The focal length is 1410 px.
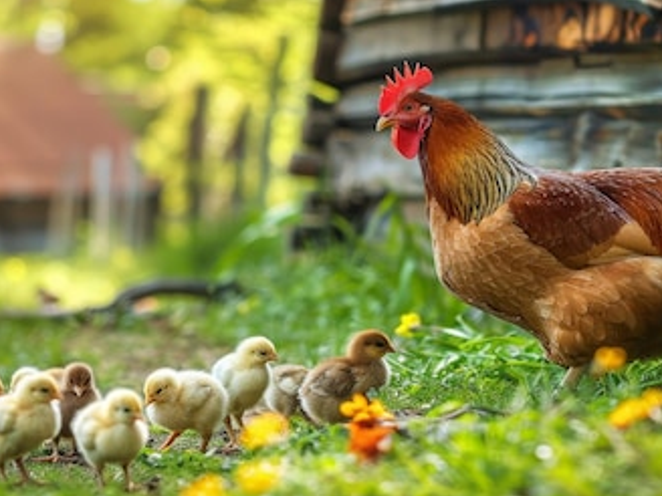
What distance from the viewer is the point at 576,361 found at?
4.77 metres

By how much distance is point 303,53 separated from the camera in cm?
2189

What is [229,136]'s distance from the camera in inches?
1116

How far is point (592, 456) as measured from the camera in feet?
10.8

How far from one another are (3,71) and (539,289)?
57.2 feet

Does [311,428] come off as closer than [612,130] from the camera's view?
Yes

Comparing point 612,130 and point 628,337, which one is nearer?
point 628,337

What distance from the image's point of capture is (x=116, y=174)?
2140 centimetres

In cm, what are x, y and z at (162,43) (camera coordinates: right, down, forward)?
(-253, -307, 2111)

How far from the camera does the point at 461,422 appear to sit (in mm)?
3840

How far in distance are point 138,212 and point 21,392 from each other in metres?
18.4

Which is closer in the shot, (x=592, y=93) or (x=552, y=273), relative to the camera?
(x=552, y=273)

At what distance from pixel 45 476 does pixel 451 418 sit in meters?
1.42

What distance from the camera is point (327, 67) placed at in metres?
10.4

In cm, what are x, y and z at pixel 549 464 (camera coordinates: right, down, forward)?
(51, 50, 326)

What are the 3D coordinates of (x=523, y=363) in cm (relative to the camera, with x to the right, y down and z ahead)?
(73, 44, 537)

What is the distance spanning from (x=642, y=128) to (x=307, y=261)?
367cm

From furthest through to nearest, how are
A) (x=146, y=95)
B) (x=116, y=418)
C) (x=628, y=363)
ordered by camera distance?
1. (x=146, y=95)
2. (x=628, y=363)
3. (x=116, y=418)

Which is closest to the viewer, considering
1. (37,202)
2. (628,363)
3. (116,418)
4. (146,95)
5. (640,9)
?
(116,418)

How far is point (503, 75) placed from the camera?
26.7 feet

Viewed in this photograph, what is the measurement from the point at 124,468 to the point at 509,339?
1.99 m

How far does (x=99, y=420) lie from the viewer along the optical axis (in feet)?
13.9

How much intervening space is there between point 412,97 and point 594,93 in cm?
251
